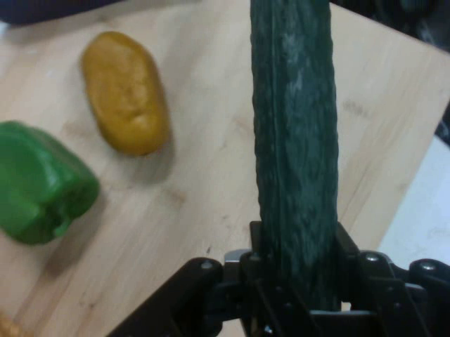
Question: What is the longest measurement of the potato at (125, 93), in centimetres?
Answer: close to 9.0 centimetres

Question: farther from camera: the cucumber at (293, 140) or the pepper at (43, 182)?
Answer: It would be the pepper.

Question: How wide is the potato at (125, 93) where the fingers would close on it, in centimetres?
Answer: About 5.4 centimetres.

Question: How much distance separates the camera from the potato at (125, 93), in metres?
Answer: 0.291 metres, roughly.

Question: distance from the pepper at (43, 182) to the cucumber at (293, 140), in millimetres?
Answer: About 198 millimetres, straight-line.

